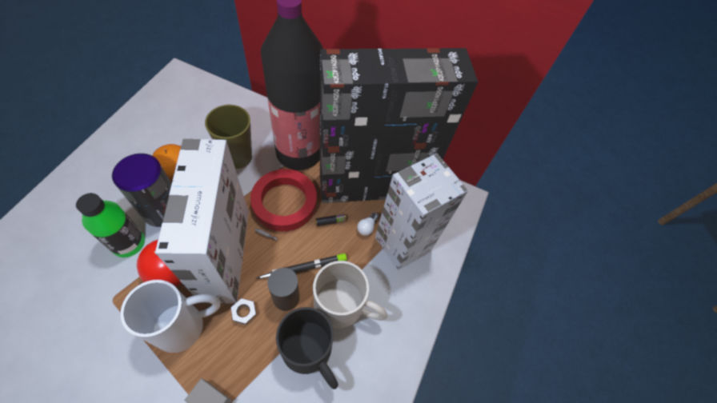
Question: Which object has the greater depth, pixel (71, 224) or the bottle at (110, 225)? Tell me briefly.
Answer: Farther: pixel (71, 224)

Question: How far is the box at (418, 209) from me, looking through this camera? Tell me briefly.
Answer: That's 508 mm.

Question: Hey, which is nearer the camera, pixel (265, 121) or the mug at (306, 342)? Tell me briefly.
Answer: The mug at (306, 342) is the nearer one.

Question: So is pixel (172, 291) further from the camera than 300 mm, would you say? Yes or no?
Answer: Yes

